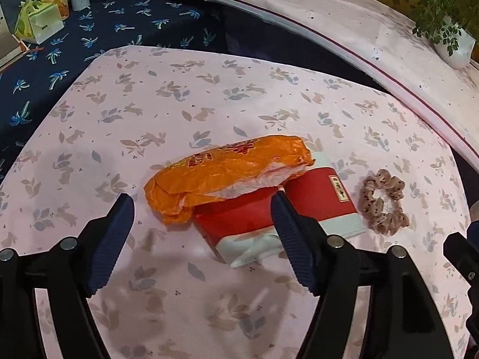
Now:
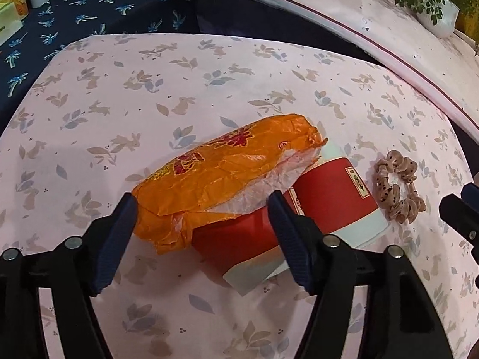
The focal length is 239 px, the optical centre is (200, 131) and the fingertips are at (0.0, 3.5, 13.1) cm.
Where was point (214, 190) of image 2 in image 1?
[212, 180]
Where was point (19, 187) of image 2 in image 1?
[56, 165]
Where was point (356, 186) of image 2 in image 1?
[336, 191]
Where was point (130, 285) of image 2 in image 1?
[141, 250]
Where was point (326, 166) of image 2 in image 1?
[311, 172]
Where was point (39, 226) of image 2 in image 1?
[71, 197]
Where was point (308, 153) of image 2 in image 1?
[296, 167]
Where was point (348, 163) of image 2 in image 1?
[333, 172]
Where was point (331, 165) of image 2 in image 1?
[316, 172]
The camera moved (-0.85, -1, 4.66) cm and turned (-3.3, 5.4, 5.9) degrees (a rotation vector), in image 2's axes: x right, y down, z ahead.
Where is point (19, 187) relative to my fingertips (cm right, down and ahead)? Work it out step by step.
Match in image 1: (56, 165)
Lens distortion: too large to triangulate
Depth by eye: about 17.7 cm
Right of the camera: about -17.6 cm
Down from the camera: about 5.5 cm
From the fingertips = (right, down, depth) - fingertips = (-17.6, 5.5, 17.7) - (0.0, 3.5, 13.1) = (-17.6, 2.0, 4.6) cm
Between the fingers? no
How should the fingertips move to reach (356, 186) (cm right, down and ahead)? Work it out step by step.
Match in image 1: (336, 191)
Lens distortion: too large to triangulate
Depth by eye: about 14.0 cm
Right of the camera: about 11.0 cm
Down from the camera: about 3.9 cm
From the fingertips = (right, down, depth) - fingertips = (11.0, 3.9, 14.0) - (0.0, 3.5, 13.1) = (11.0, 0.4, 0.9) cm
Between the fingers? no
